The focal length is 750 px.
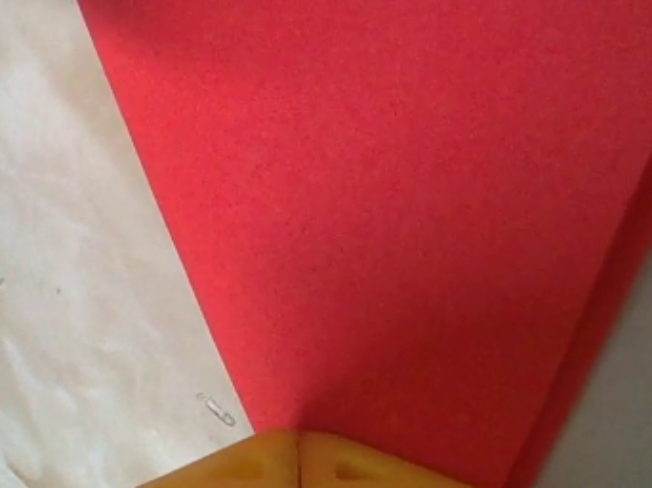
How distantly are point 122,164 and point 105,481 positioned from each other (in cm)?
5.5

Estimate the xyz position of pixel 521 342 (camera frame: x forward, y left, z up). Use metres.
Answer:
(0.073, -0.018, -0.009)

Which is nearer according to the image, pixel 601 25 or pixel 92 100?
pixel 601 25

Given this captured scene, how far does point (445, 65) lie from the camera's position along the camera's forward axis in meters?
0.069

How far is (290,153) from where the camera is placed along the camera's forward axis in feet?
0.270

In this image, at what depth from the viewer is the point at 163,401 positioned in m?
0.110

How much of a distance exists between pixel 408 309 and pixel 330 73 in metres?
0.026

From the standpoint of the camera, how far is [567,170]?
66 mm

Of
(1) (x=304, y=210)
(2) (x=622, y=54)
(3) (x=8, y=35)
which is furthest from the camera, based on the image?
(3) (x=8, y=35)

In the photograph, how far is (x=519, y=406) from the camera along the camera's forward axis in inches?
2.95

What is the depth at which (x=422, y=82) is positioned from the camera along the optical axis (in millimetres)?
71

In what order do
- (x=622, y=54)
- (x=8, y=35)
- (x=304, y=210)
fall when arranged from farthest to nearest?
1. (x=8, y=35)
2. (x=304, y=210)
3. (x=622, y=54)

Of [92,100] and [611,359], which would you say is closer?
[611,359]

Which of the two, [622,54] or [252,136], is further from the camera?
[252,136]

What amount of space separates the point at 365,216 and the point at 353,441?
0.027m

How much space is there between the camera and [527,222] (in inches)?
2.72

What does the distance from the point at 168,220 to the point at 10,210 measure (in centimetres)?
3.9

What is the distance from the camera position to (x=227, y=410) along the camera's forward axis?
0.103 meters

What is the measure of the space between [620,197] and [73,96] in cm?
7.6

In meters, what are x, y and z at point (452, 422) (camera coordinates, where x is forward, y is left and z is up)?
(0.080, -0.013, -0.018)

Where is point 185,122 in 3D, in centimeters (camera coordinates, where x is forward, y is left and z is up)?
(9.1, 1.7, 1.5)

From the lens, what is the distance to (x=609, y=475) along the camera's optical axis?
0.073 meters

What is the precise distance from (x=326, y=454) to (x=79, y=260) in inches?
2.05
